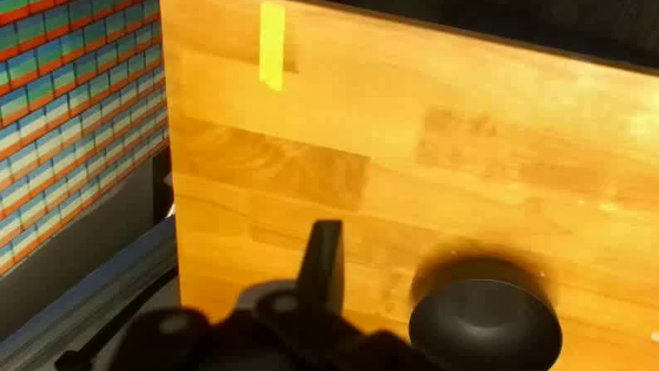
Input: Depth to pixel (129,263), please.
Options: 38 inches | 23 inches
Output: 38 inches
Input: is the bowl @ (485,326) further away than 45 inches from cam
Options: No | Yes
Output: No
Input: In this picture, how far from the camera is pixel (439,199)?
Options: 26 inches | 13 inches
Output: 26 inches
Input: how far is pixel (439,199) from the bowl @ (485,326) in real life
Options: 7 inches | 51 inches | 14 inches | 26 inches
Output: 7 inches
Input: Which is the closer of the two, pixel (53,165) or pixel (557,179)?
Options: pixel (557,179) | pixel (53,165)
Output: pixel (557,179)
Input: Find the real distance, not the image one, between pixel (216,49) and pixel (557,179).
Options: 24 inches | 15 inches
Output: 15 inches
